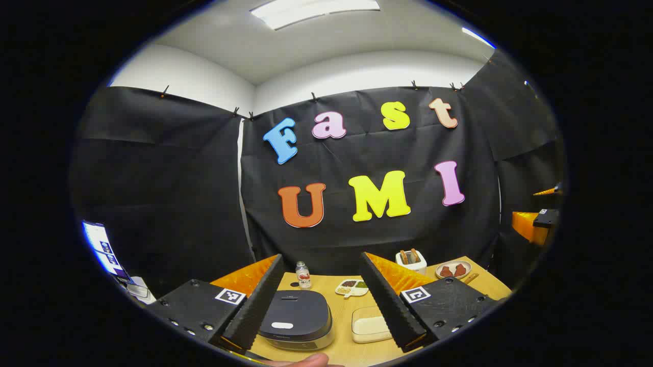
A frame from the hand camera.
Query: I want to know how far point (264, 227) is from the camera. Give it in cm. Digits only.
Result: 100.6
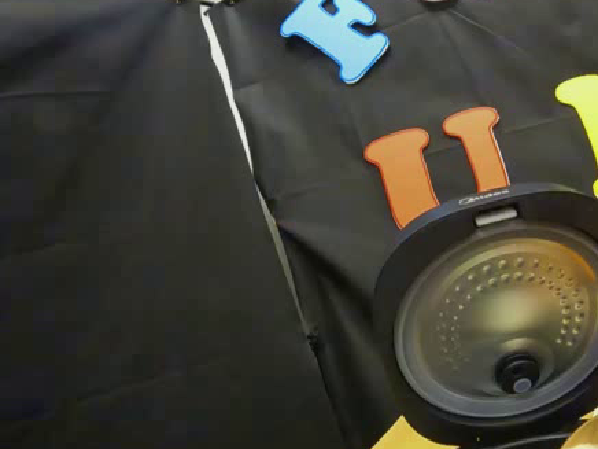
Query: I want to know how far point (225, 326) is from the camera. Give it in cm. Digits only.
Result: 96.0
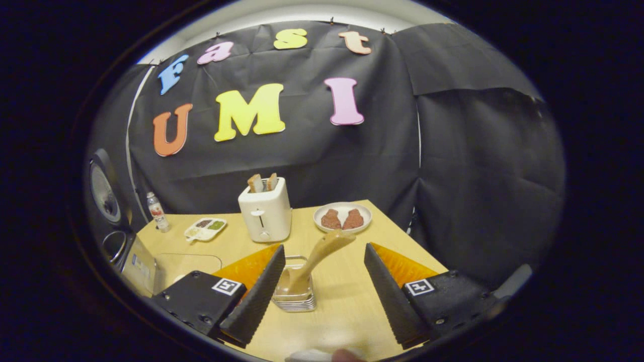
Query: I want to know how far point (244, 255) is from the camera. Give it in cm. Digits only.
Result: 36.8
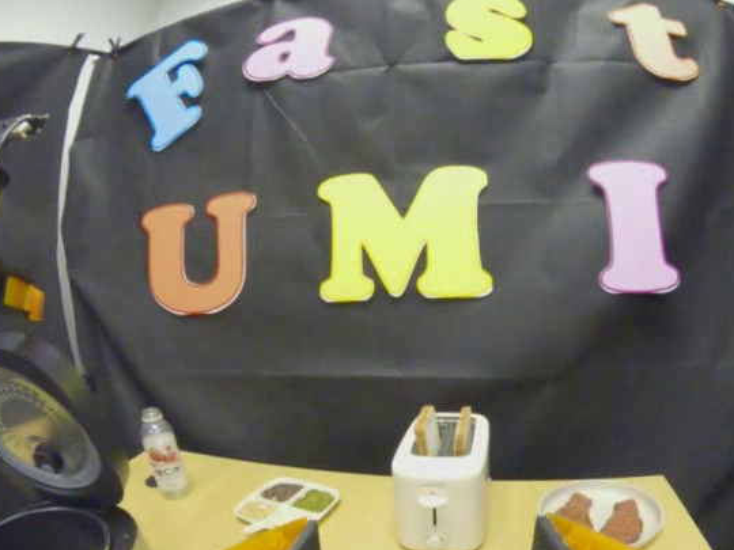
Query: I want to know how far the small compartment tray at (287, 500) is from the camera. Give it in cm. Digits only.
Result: 67.1
